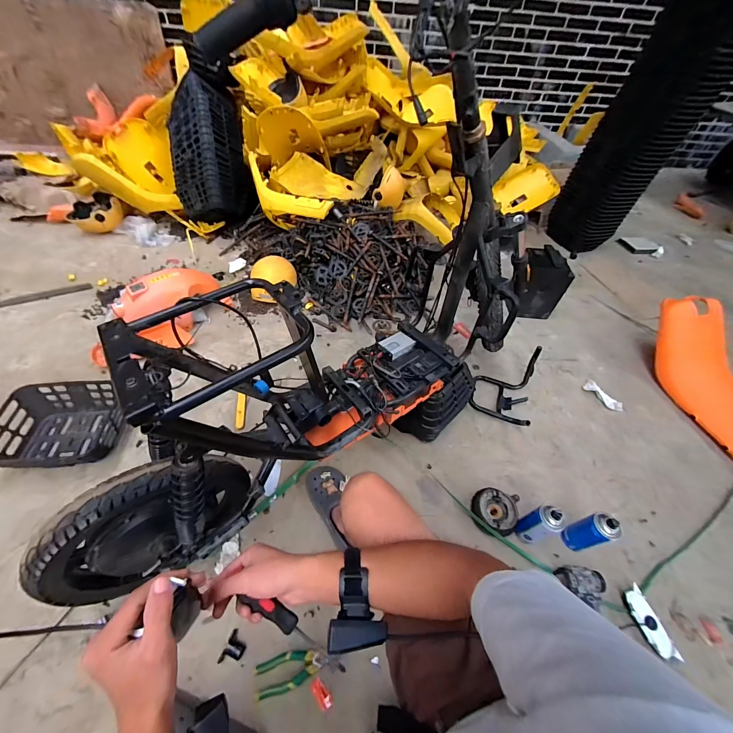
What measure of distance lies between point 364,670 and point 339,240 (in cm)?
151.6

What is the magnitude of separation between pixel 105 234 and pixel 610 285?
9.281ft

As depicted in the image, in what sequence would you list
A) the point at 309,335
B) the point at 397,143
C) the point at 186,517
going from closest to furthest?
the point at 309,335, the point at 186,517, the point at 397,143

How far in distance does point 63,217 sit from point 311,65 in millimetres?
1548

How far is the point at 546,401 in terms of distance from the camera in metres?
1.206

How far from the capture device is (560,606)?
273 millimetres

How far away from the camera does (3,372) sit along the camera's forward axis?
44.98 inches

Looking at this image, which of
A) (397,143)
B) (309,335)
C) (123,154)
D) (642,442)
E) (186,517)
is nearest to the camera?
(309,335)

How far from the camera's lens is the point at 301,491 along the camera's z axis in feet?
3.045

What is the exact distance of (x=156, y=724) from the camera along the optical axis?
27.8 cm

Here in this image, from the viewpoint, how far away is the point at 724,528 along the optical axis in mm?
973

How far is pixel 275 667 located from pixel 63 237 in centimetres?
216.1

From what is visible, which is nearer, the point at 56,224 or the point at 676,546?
the point at 676,546

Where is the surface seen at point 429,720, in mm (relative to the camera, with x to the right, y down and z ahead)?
(80, 452, 402)

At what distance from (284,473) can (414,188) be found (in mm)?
2179

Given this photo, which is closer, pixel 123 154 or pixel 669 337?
pixel 669 337

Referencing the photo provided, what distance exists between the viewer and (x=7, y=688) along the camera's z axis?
65.2 cm

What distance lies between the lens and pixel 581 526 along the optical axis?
0.822m

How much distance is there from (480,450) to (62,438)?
1.360m

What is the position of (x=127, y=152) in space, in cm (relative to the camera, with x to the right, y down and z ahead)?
(-127.0, -113.8, 167.5)

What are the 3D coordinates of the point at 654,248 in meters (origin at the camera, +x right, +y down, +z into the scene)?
(1.821, -0.743, 1.991)

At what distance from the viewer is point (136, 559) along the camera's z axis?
24.91 inches

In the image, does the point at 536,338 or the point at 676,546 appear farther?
the point at 536,338
